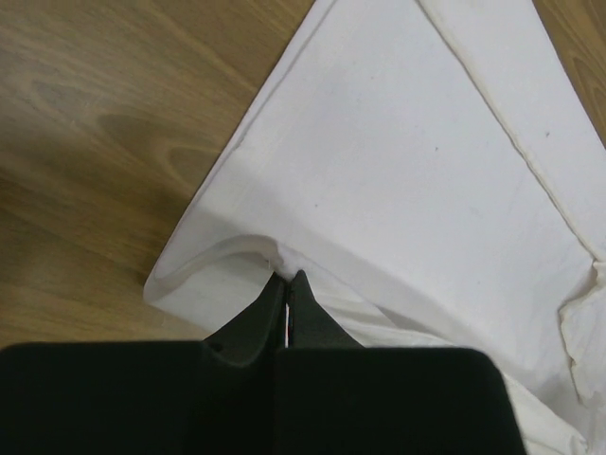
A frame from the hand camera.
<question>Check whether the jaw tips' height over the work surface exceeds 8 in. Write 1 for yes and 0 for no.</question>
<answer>0</answer>
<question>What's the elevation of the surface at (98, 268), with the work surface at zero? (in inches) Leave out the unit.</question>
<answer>0.0</answer>
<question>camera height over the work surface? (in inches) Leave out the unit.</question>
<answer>8.2</answer>
